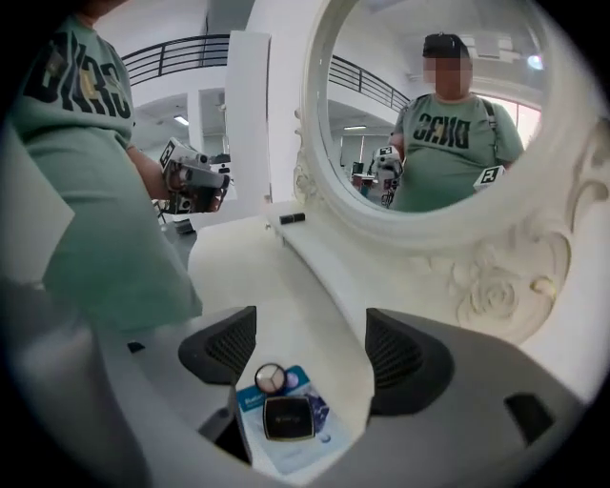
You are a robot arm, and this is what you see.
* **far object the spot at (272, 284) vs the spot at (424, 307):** the spot at (272, 284)
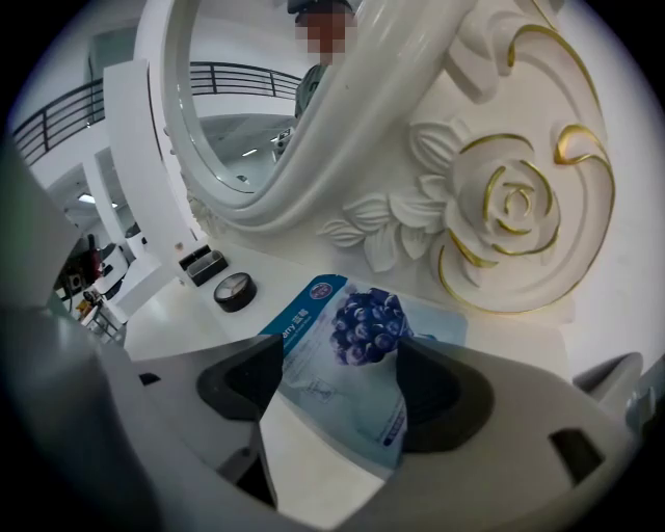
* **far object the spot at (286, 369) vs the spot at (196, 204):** the spot at (196, 204)
